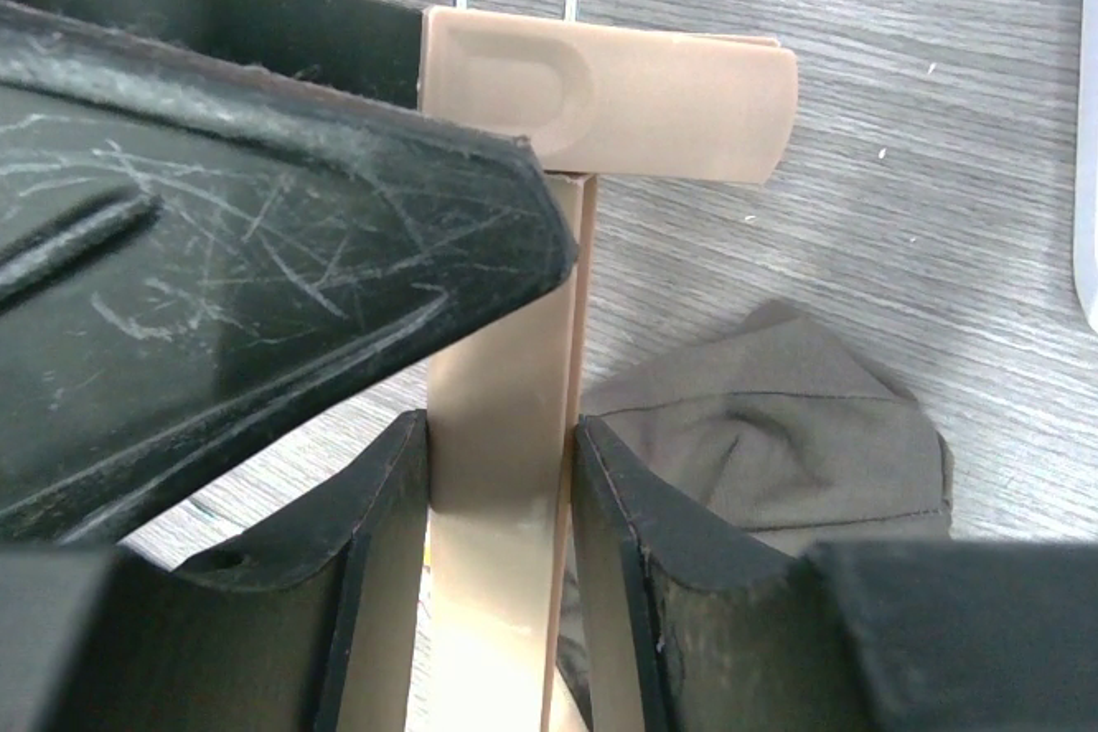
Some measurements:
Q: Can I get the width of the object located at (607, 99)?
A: 2.1 cm
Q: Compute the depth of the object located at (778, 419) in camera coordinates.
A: 21.2 cm
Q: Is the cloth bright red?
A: No, it's a dark greyish brown.
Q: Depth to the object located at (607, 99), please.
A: 10.7 cm
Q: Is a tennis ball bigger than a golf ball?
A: Yes, a tennis ball is bigger.
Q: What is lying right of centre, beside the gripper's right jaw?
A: It is a crumpled piece of dark fabric with visible seams.
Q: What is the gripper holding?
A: It is holding a flat, tan bar with a crosspiece at its top.
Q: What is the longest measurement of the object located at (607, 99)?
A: 5.7 cm
